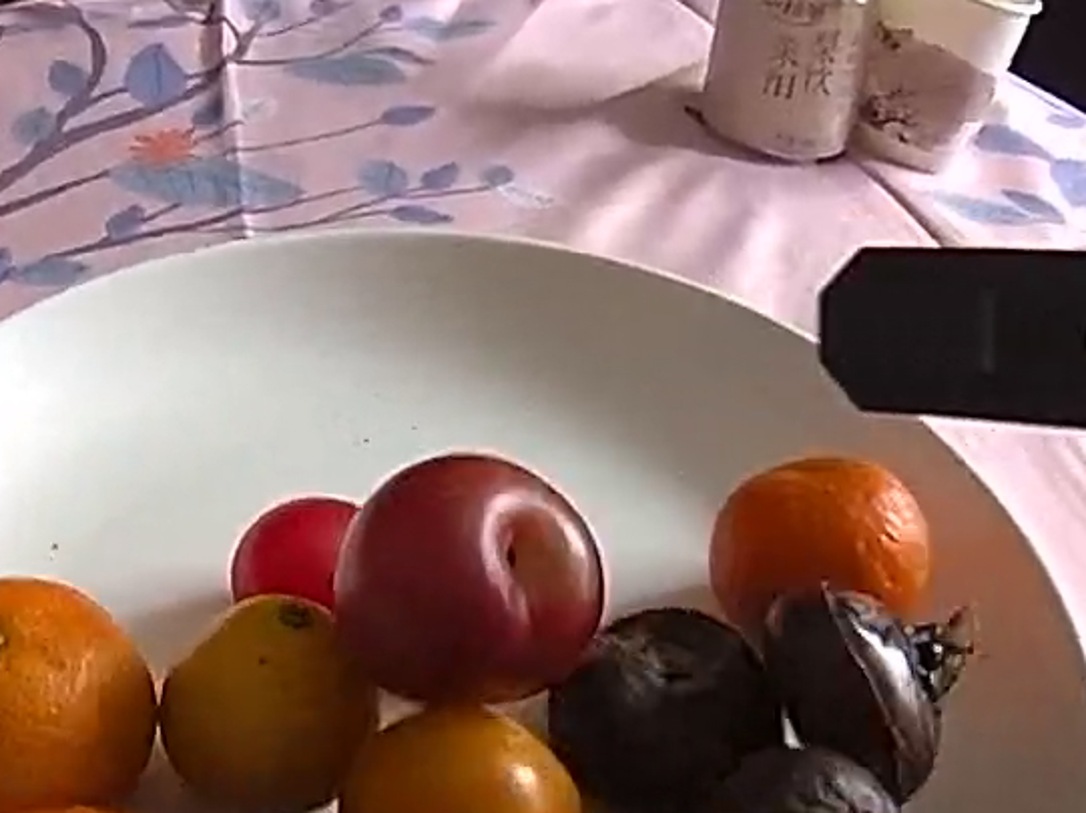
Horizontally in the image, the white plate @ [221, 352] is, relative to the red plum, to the left.
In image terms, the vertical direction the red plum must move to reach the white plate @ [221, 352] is up.
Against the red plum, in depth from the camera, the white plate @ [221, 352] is farther.
